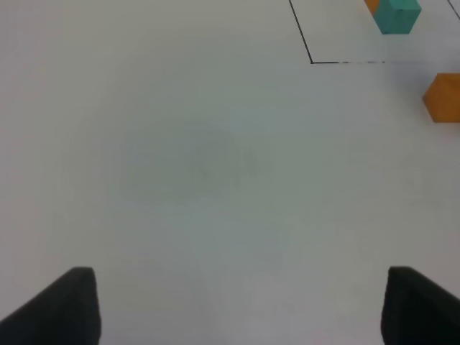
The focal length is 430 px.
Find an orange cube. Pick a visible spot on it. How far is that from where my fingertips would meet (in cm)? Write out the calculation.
Where the fingertips would meet: pixel (245, 281), depth: about 12.4 cm
Orange cube: pixel (442, 98), depth: about 48.0 cm
Ahead = object depth - fingertip depth = 48.0 - 12.4 = 35.6 cm
Right of the fingertips: about 22.4 cm
Down from the fingertips: about -11.4 cm
Total distance = sqrt(ahead^2 + right^2 + down^2) = sqrt(35.6^2 + 22.4^2 + (-11.4)^2) = 43.6 cm
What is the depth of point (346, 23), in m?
0.576
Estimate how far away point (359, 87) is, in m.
0.511
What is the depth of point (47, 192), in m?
0.389
